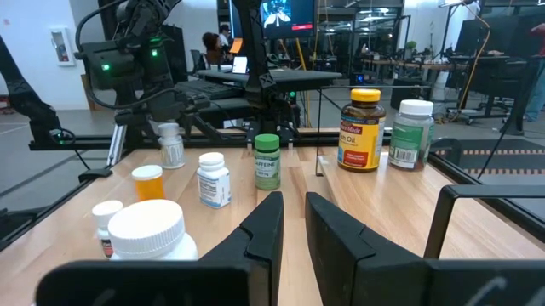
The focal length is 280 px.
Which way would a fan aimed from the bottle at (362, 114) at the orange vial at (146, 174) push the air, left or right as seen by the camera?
left
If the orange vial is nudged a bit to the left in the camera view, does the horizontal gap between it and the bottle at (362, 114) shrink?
no
